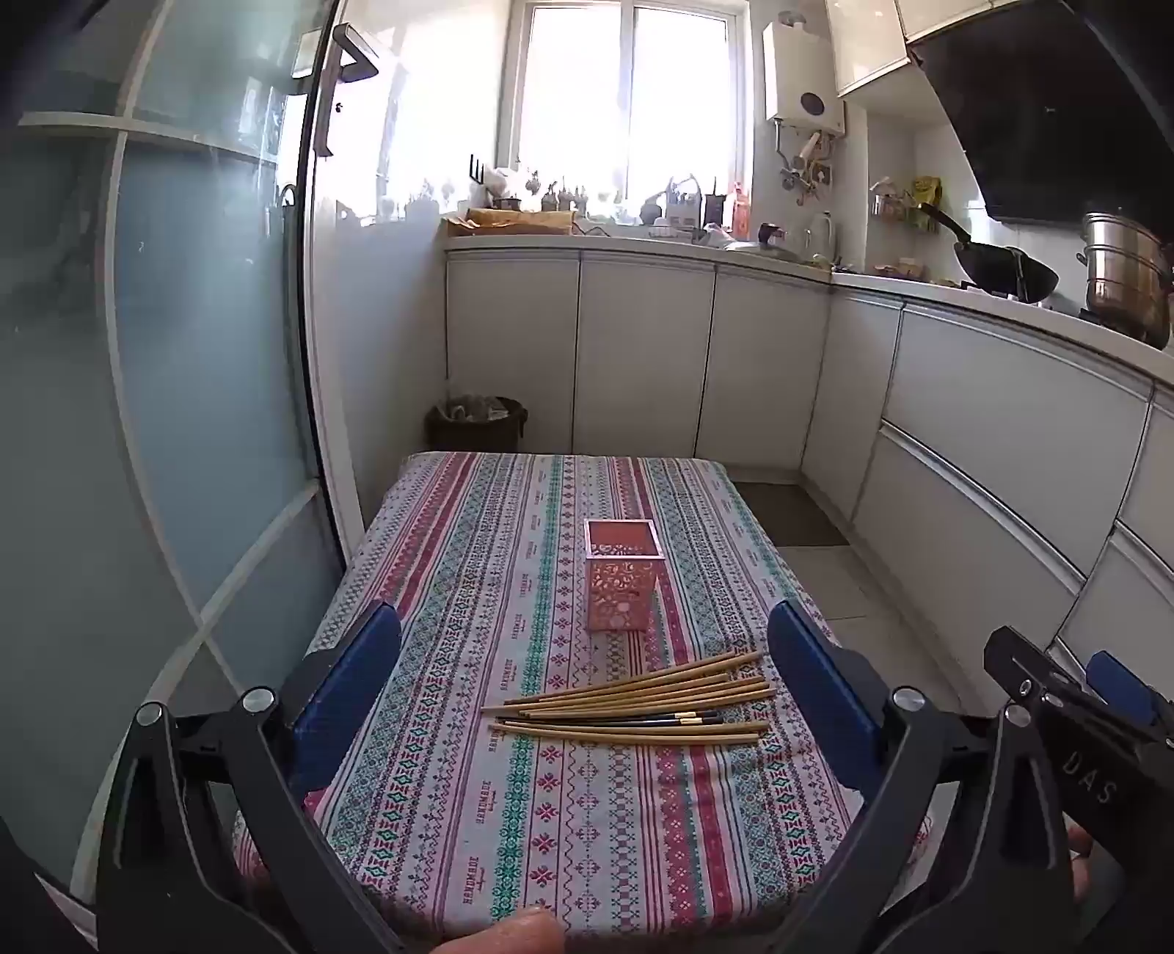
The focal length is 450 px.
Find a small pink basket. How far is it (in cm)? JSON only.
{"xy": [633, 571], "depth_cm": 45.3}
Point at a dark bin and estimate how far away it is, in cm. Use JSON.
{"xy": [499, 435], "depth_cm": 119.3}
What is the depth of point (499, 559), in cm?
59.2
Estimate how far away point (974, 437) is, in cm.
67.9
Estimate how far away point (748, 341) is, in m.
1.331
